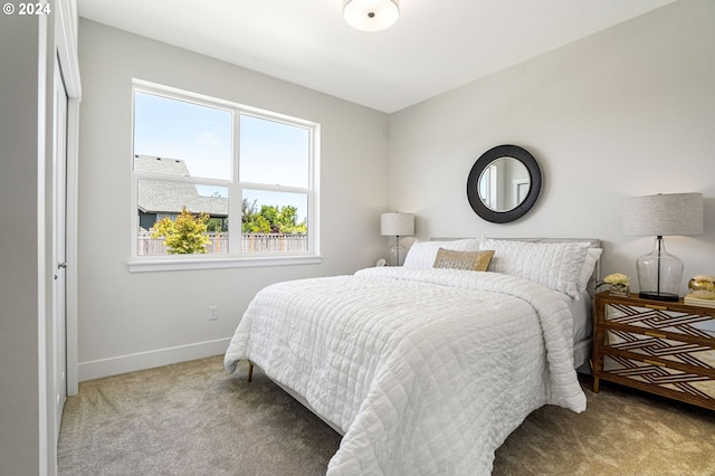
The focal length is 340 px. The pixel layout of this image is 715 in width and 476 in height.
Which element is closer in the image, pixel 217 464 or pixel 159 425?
pixel 217 464

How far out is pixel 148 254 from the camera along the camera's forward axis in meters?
2.80

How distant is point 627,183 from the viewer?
251 cm

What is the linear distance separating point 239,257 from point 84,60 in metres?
1.87

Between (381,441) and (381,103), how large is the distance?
3.70 meters

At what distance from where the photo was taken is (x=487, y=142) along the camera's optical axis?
336cm

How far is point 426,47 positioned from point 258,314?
98.6 inches

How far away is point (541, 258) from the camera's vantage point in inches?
93.2

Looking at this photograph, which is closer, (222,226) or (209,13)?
(209,13)

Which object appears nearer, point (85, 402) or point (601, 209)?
point (85, 402)

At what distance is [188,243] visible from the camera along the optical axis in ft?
9.85

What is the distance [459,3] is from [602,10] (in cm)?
103

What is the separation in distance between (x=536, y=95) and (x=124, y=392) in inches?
156

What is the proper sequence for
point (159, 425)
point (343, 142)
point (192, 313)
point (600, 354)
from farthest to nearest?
point (343, 142), point (192, 313), point (600, 354), point (159, 425)

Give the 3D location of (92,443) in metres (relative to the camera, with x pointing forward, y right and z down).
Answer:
(1.71, -1.34, 1.04)

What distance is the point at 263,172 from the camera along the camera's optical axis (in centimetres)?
347

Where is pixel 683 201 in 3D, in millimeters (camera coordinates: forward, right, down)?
(2018, 1943, -217)

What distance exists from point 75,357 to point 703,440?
3717mm

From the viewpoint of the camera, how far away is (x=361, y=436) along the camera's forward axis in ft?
3.72

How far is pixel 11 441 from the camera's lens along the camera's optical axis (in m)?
0.73

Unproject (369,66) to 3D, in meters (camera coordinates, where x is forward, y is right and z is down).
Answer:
(3.15, 0.11, -1.60)

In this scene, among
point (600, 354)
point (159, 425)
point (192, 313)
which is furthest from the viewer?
point (192, 313)

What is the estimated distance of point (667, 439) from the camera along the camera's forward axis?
175 cm
